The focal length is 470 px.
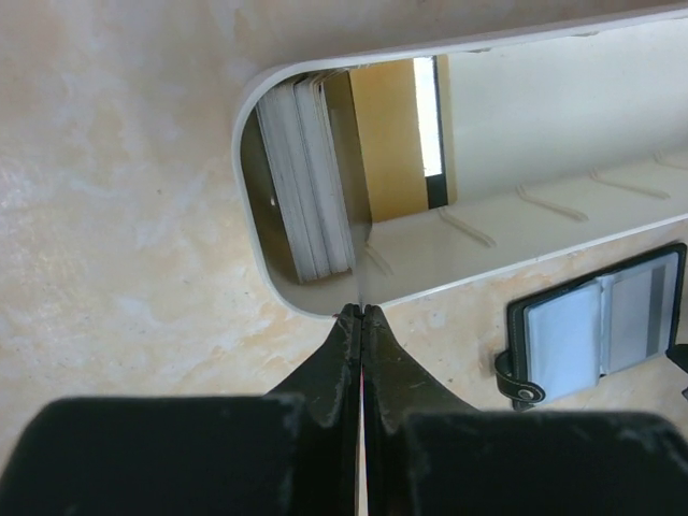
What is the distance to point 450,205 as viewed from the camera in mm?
280

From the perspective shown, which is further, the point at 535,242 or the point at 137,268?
the point at 137,268

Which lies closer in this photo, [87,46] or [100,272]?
[87,46]

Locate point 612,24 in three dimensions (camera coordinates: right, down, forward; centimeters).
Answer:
(10.9, -9.5, 18.2)

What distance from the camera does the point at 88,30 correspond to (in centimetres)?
20.5

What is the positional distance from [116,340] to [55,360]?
0.108 feet

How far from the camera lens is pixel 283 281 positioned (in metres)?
0.196

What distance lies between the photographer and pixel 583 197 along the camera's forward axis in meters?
0.265

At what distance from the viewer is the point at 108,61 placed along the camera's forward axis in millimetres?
211

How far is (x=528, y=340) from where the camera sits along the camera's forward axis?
1.088 ft

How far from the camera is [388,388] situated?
0.279 ft

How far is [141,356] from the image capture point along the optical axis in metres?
0.269

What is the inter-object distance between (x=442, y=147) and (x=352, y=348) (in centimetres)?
18.4

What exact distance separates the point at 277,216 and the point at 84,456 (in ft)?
0.562

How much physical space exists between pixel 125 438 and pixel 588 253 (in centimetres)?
35.3

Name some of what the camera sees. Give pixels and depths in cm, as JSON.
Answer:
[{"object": "white tray", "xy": [587, 221], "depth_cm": 23.6}]

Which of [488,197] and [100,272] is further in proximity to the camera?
[488,197]

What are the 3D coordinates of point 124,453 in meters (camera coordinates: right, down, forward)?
(-0.015, 0.013, 0.032)
